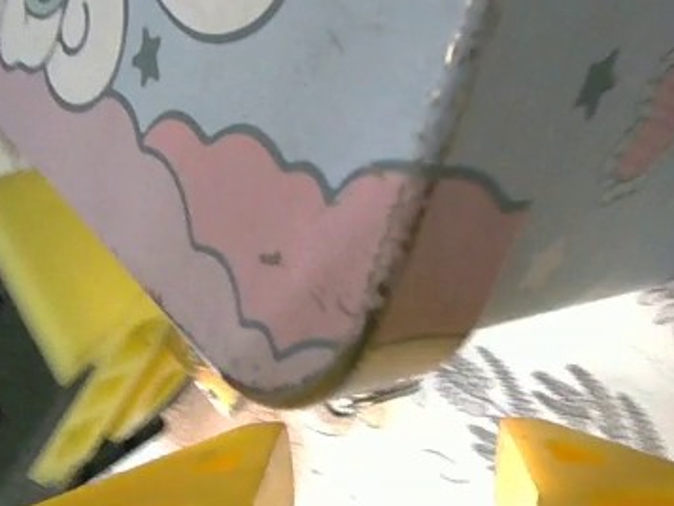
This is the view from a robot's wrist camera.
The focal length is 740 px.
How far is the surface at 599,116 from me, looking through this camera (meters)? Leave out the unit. 0.064
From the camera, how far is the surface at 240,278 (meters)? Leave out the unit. 0.066
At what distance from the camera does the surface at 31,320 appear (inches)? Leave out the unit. 4.5
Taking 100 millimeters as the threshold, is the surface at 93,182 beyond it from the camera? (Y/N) N
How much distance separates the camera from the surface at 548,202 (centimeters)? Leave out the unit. 6.6
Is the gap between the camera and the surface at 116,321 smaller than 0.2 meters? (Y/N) Y
